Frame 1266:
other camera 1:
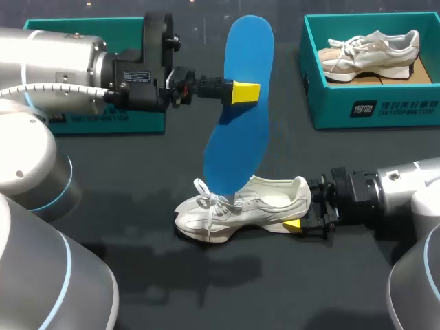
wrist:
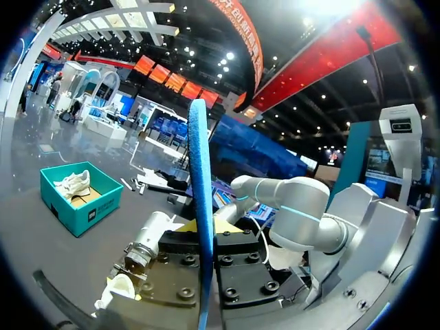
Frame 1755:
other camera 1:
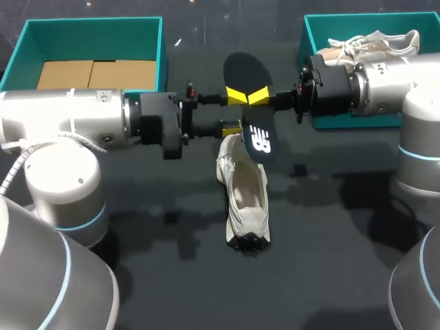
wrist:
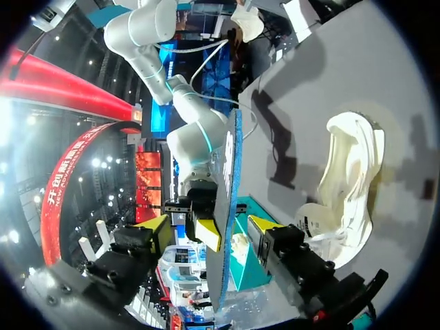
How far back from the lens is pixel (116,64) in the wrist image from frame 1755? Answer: 13.6 feet.
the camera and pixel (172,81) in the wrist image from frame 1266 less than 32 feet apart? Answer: Yes.
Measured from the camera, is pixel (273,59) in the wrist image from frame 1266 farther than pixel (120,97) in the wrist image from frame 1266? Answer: No.
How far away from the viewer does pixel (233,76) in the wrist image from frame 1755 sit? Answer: 9.4 feet.
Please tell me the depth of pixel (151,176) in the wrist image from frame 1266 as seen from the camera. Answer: 11.1 feet.
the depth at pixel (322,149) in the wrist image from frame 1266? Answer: 21.0 feet.
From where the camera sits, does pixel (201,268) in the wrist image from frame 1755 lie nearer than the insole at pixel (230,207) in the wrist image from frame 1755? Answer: No.
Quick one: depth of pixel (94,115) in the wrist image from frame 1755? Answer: 12.5 feet.
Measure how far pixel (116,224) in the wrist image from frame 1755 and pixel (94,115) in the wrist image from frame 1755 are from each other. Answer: 15.6 feet.
